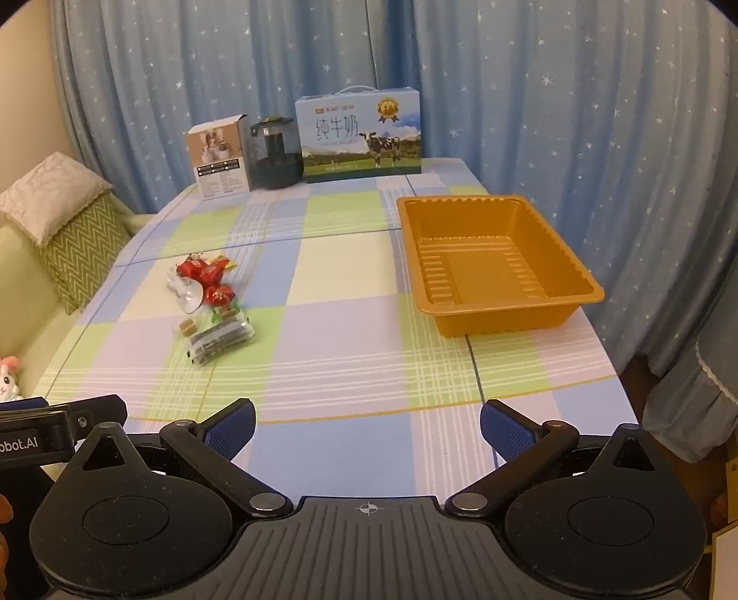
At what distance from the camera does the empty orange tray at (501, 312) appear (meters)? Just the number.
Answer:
0.336
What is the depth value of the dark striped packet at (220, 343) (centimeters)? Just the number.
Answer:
37.9
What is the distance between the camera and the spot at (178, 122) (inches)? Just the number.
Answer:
38.8
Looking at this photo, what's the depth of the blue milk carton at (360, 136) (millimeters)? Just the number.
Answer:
703
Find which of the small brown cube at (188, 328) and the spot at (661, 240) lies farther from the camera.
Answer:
spot at (661, 240)
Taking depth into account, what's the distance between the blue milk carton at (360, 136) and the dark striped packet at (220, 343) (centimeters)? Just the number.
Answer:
56.7
